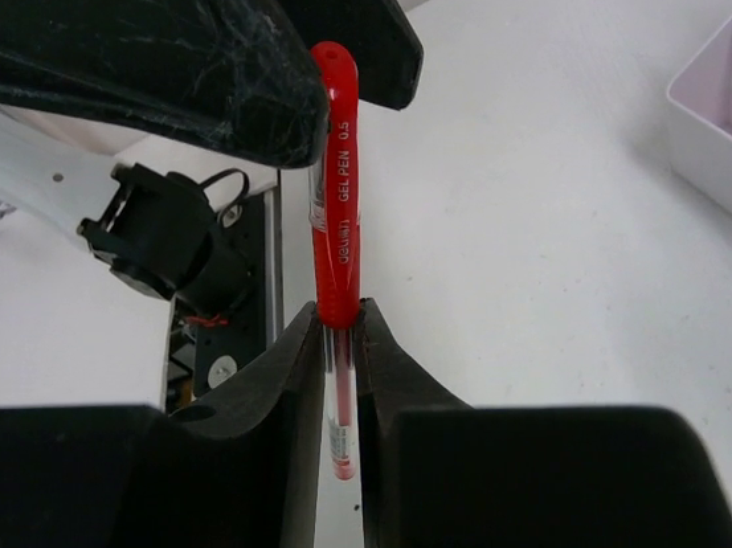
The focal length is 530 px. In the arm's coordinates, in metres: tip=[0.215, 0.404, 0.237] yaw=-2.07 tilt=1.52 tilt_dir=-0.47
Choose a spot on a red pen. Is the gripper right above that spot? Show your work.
Red pen: at (334, 216)
Spot straight below the gripper: (342, 310)
Offset right in the picture ≈ 0.021 m
Offset up in the picture ≈ -0.007 m, ignoring height (the point only appears above the landing spot because of the viewpoint)
Picture right, in the arm's axes = (cos(yaw), sin(yaw)) = (cos(-2.07), sin(-2.07)) = (-0.479, -0.878)
Picture up, in the arm's axes = (-sin(yaw), cos(yaw)) = (0.878, -0.479)
Move = offset right × picture right + offset up × picture up = 0.021 × (-0.479, -0.878) + (-0.007) × (0.878, -0.479) = (-0.016, -0.015) m
Target = tip + move = (0.215, 0.404) + (-0.016, -0.015) = (0.199, 0.389) m
Length of the move = √((-0.016)² + (-0.015)²) = 0.022 m
Lined up (within 0.02 m)? 0.022 ≥ 0.02, so no
